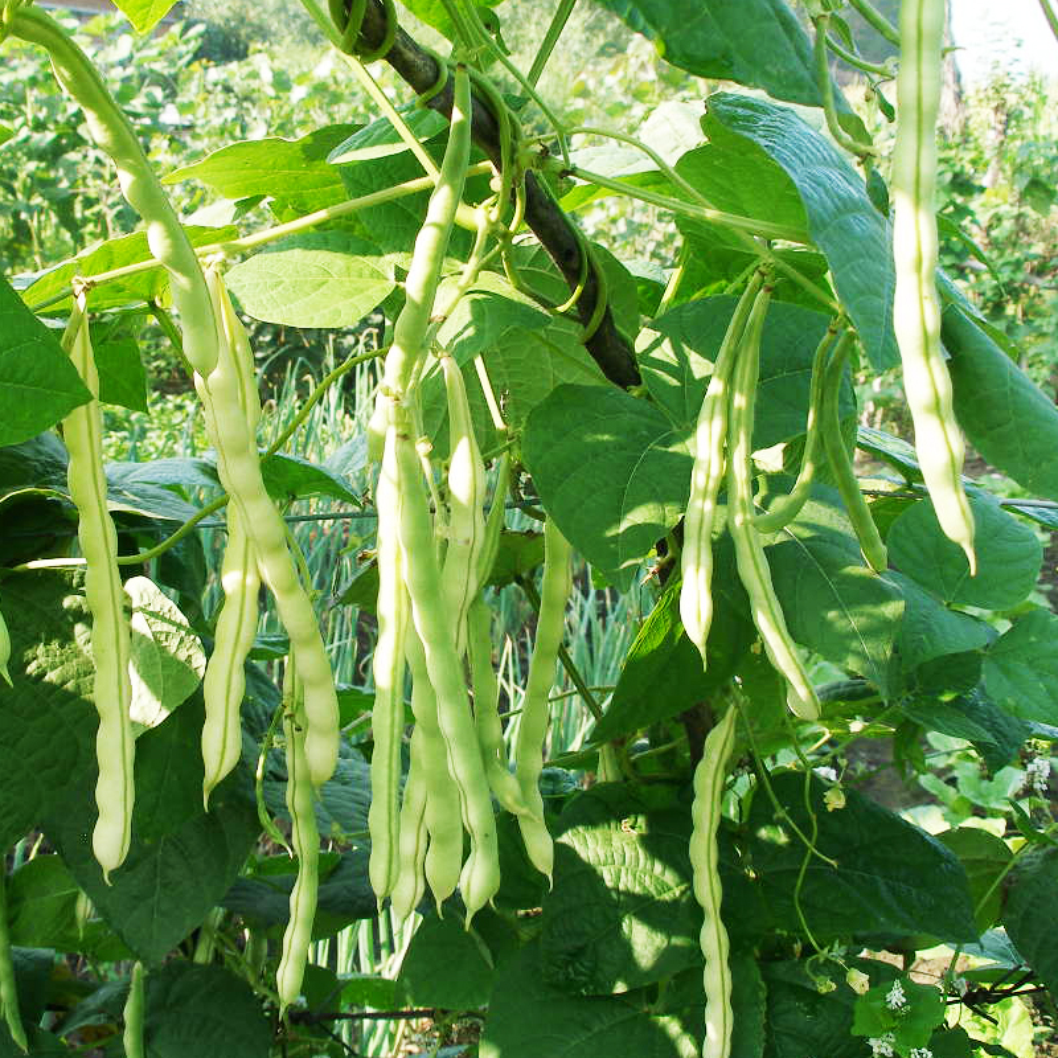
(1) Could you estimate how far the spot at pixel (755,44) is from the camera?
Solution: About 47.5 cm
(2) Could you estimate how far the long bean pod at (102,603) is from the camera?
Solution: About 52.4 cm
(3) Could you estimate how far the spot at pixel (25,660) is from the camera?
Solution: About 61.1 cm
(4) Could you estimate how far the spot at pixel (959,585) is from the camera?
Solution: About 63.2 cm
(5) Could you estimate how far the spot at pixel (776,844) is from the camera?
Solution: About 63.7 cm
